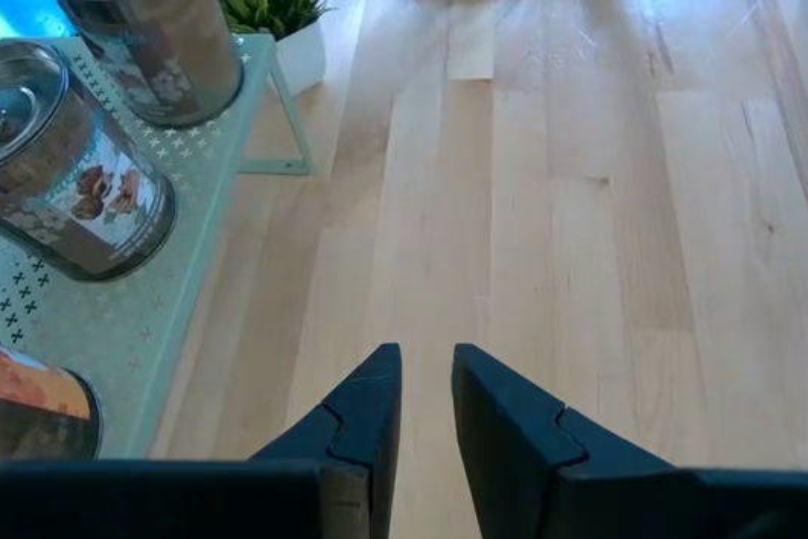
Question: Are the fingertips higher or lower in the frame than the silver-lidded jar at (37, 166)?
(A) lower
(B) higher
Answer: A

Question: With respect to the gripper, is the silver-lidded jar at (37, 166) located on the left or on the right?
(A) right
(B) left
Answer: B

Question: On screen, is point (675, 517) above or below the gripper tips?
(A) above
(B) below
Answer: B

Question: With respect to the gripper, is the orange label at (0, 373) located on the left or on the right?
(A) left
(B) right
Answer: A

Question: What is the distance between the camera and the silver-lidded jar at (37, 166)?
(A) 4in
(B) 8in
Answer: B

